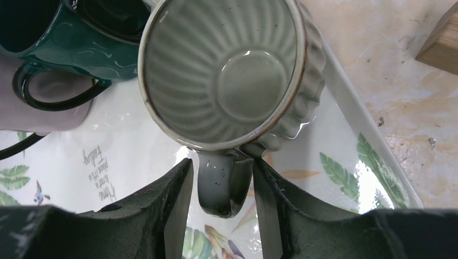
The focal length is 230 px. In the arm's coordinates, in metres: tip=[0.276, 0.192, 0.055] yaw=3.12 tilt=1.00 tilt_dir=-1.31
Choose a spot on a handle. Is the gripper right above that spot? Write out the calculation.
Handle: pixel (224, 168)
Where the gripper would land: (222, 163)
Offset right in the picture ≈ 0.016 m
Offset up in the picture ≈ 0.000 m
Picture right, in the arm's axes = (cos(yaw), sin(yaw)) = (cos(3.12), sin(3.12)) = (-1.000, 0.022)
Picture up, in the arm's axes = (-sin(yaw), cos(yaw)) = (-0.022, -1.000)
Move = offset right × picture right + offset up × picture up = 0.016 × (-1.000, 0.022) + 0.000 × (-0.022, -1.000) = (-0.016, 0.000) m
Target = tip + move = (0.276, 0.192) + (-0.016, 0.000) = (0.260, 0.192) m
Distance to move = √((-0.016)² + 0.000²) = 0.016 m
Lined up (within 0.02 m)? 0.016 < 0.02, so yes
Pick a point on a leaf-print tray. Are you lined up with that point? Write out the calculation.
Leaf-print tray: pixel (94, 162)
Where the gripper would land: (222, 163)
Offset right in the picture ≈ -0.159 m
Offset up in the picture ≈ -0.005 m
Picture right, in the arm's axes = (cos(yaw), sin(yaw)) = (cos(3.12), sin(3.12)) = (-1.000, 0.022)
Picture up, in the arm's axes = (-sin(yaw), cos(yaw)) = (-0.022, -1.000)
Move = offset right × picture right + offset up × picture up = -0.159 × (-1.000, 0.022) + (-0.005) × (-0.022, -1.000) = (0.159, 0.002) m
Target = tip + move = (0.276, 0.192) + (0.159, 0.002) = (0.435, 0.194) m
Distance to move = √(0.159² + 0.002²) = 0.159 m
Lined up (within 0.02 m)? 0.159 ≥ 0.02, so no
